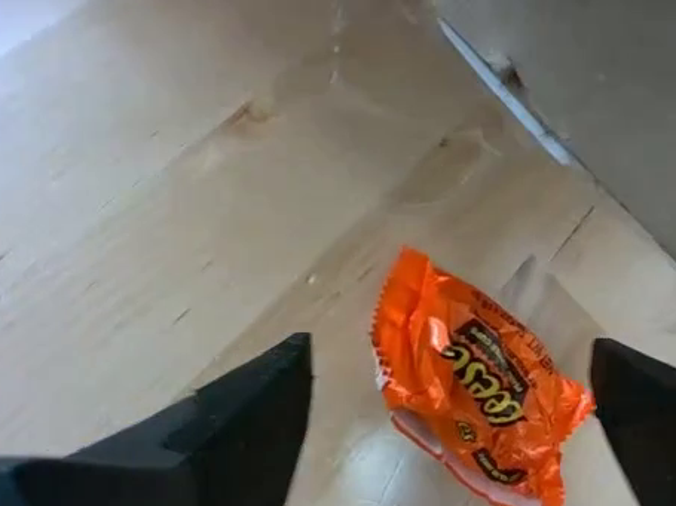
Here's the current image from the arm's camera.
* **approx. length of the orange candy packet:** 65 millimeters
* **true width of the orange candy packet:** 45 millimeters
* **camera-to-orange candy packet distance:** 131 millimeters
